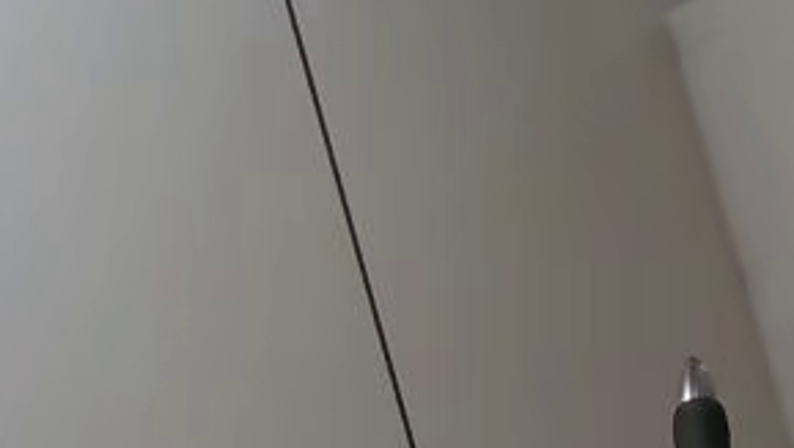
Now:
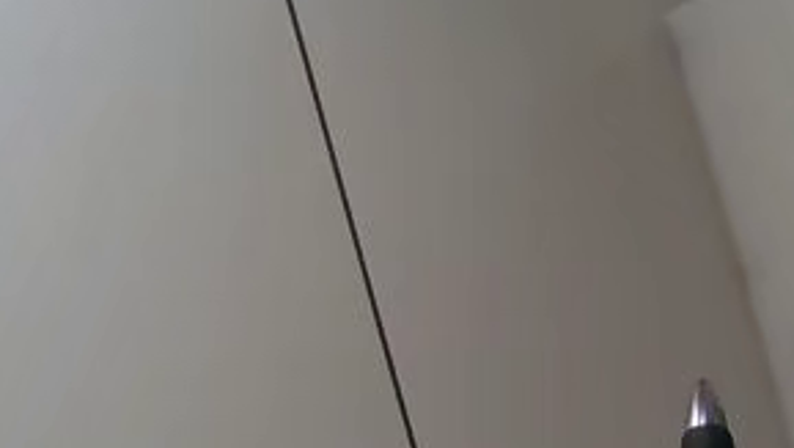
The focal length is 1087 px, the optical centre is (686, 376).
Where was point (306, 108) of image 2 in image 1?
[305, 112]
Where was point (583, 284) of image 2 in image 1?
[583, 287]
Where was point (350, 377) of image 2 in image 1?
[350, 382]
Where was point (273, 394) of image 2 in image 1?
[273, 399]
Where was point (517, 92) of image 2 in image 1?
[517, 94]
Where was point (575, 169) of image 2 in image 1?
[574, 171]
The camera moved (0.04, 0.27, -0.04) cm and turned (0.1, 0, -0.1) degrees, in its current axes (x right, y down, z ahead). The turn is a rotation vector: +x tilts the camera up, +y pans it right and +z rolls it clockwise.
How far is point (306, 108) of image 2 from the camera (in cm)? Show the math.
Same point in image 1: (305, 112)
Lens distortion: small
With the camera's turn undone = (305, 112) rotated by (-0.1, 0, 0.1) degrees = (306, 113)
Shift in y = 113 − 108 = 5 px, too small to triangulate
Depth by eye ≈ 60.6 cm
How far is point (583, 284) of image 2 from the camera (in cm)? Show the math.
Same point in image 1: (583, 287)
Lens distortion: small
With the camera's turn undone = (583, 287) rotated by (-0.1, 0, 0.1) degrees = (583, 289)
Shift in y = 289 − 284 = 5 px, too small to triangulate
Depth by eye ≈ 76.0 cm
